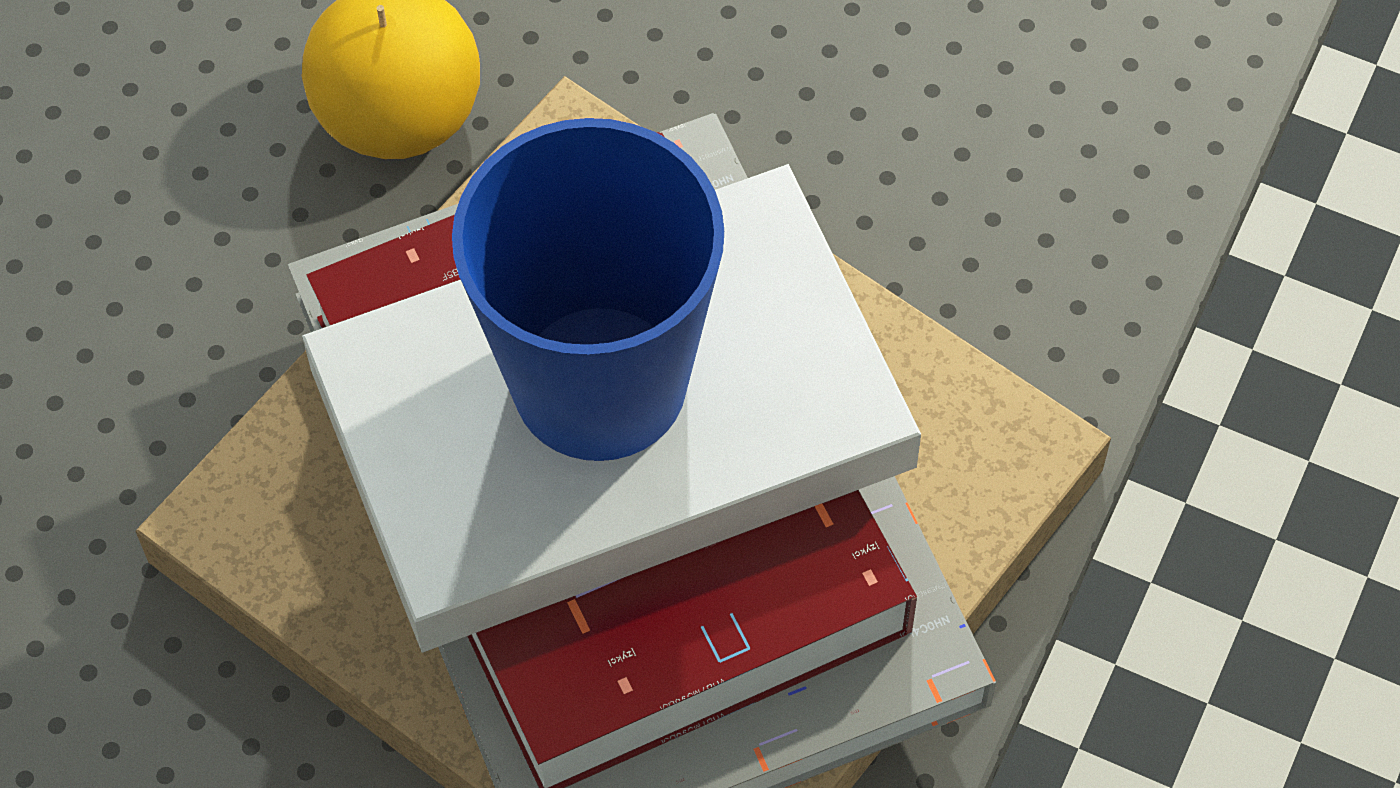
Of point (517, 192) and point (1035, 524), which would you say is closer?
point (517, 192)

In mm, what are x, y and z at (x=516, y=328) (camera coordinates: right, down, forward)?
(-51, -18, 837)

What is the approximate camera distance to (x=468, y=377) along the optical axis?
3.062ft

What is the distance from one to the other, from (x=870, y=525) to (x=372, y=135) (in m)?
0.243

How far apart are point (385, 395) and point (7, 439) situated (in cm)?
18.0

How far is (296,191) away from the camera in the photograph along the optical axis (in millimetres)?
1085

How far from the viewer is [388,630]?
0.978 meters

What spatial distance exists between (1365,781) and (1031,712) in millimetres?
193

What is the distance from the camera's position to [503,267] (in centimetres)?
89.4

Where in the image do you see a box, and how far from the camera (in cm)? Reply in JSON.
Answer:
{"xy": [587, 525], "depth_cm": 91.0}

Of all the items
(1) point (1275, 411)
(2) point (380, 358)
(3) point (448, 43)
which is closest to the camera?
(2) point (380, 358)

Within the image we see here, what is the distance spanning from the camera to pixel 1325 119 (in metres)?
1.928

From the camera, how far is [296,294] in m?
1.033

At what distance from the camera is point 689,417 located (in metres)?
0.927

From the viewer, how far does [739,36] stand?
1.114 metres

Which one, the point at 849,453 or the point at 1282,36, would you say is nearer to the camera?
the point at 849,453

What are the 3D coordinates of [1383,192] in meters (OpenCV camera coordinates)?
(0.431, -0.127, 1.903)

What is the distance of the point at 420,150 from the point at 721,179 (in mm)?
114
